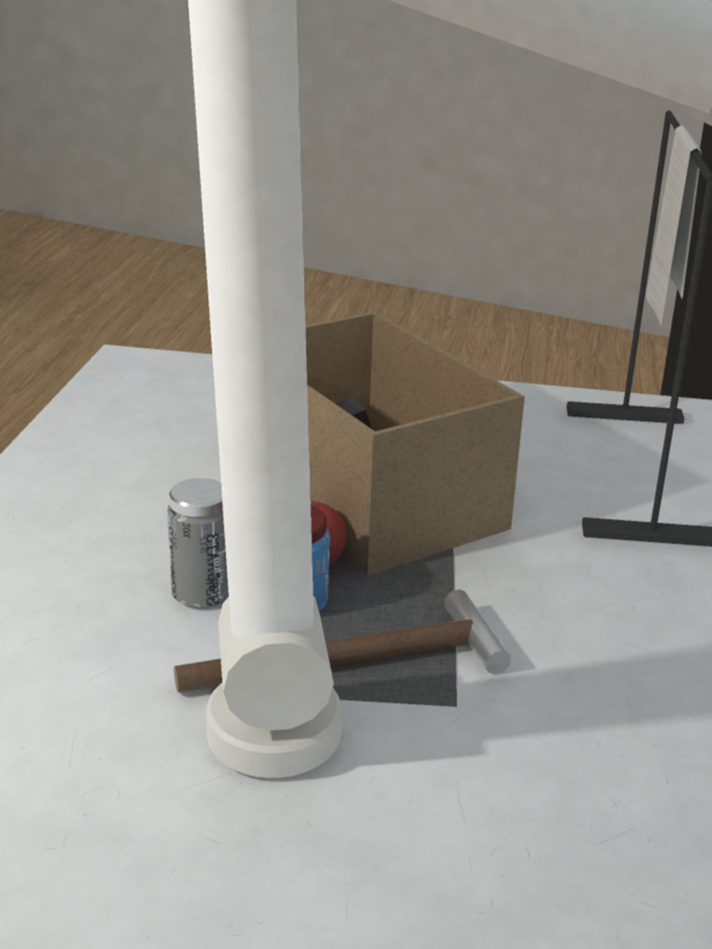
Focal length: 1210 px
- Could you check which is nearer to the camera, pixel 246,244 or the jar located at 197,543?
- pixel 246,244
- What is the depth value of the hammer located at 387,645?
- 117.0 cm
- I want to know how far the hammer located at 387,645 is from pixel 641,399.
- 74.8 cm
- Can you tell how far pixel 287,702 is from the camera?
- 100.3 cm
- From this vantage point, how far off is pixel 261,734?
- 102.7 cm
- I'm wondering how far the jar located at 197,543 is from pixel 261,734.
- 24.9 cm
- Quick check: how far is pixel 711,120 from pixel 246,244?
- 34.7 cm
- how far away is pixel 287,702 from pixel 503,646
- 26.5 cm
